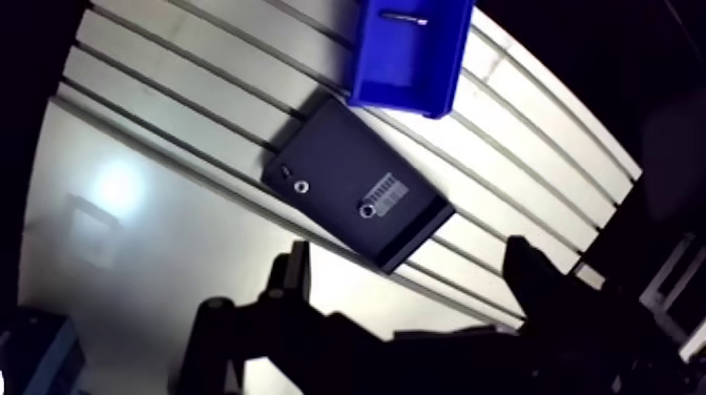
[request] What is the depth value of the blue bin at pixel column 405, row 69? Tell me briefly.
[reply] Maybe 44 centimeters.
[request] Of the slim bolt at pixel column 405, row 18 and the pale label at pixel column 386, row 192, which one is farther from the camera? Answer in a sentence.
[reply] That would be the pale label.
[request] How wide is the dark tray at pixel column 336, row 158, so I know how far to open the claw? Tell me briefly.
[reply] 13 centimeters, roughly.
[request] Tell me the width of the pale label at pixel column 386, row 192 in the real world. Answer in a sentence.
[reply] I'd put it at 4 centimeters.
[request] The slim bolt at pixel column 405, row 18 is how far from the dark tray at pixel column 336, row 158? Tell me briefly.
[reply] Just about 18 centimeters.
[request] Please tell me the depth of the dark tray at pixel column 336, row 158 as seen from the camera. Tell me briefly.
[reply] Depth: 47 centimeters.
